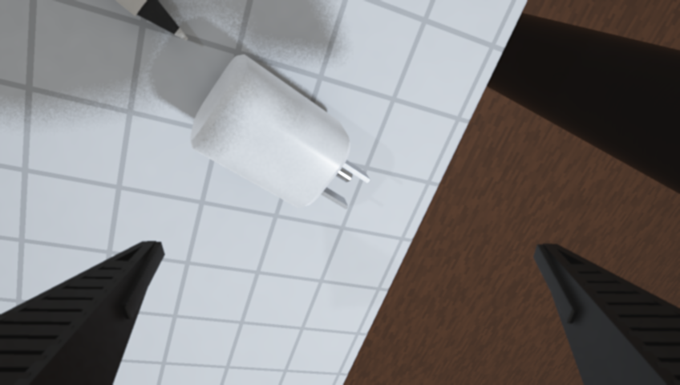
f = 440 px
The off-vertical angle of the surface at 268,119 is 81°.
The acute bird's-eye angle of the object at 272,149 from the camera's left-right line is 39°.
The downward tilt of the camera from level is 59°.
